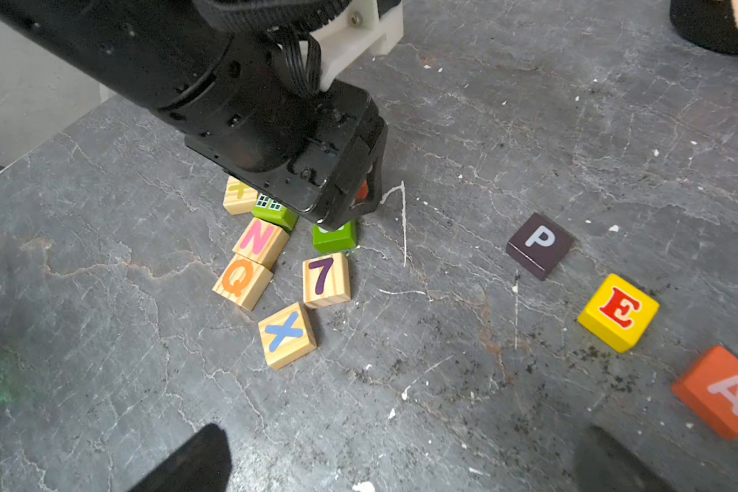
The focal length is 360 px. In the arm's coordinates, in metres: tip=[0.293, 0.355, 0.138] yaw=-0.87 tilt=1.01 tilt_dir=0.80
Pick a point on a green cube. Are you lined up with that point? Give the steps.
Green cube: pixel (324, 243)
Going straight down, the gripper lands at: (444, 455)
Gap right in the image ≈ -0.080 m
Gap up in the image ≈ 0.124 m
Image right, in the arm's axes = (cos(yaw), sin(yaw)) = (cos(-0.87), sin(-0.87)) = (0.645, -0.764)
Image up, in the arm's axes = (-sin(yaw), cos(yaw)) = (0.764, 0.645)
Move = gap right × image right + gap up × image up = -0.080 × (0.645, -0.764) + 0.124 × (0.764, 0.645) = (0.043, 0.141) m
Target = tip + move = (0.293, 0.355) + (0.043, 0.141) = (0.336, 0.496) m
Length of the move = √(0.043² + 0.141²) = 0.147 m
Lined up (within 0.02 m)? 0.147 ≥ 0.02, so no
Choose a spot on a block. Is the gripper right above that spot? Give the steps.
Block: pixel (719, 387)
Going straight down, the gripper lands at: (444, 455)
Gap right in the image ≈ 0.141 m
Gap up in the image ≈ 0.028 m
Image right, in the arm's axes = (cos(yaw), sin(yaw)) = (cos(-0.87), sin(-0.87)) = (0.645, -0.764)
Image up, in the arm's axes = (-sin(yaw), cos(yaw)) = (0.764, 0.645)
Move = gap right × image right + gap up × image up = 0.141 × (0.645, -0.764) + 0.028 × (0.764, 0.645) = (0.112, -0.090) m
Target = tip + move = (0.293, 0.355) + (0.112, -0.090) = (0.405, 0.265) m
Length of the move = √(0.112² + (-0.090)²) = 0.144 m
Lined up (within 0.02 m)? 0.144 ≥ 0.02, so no
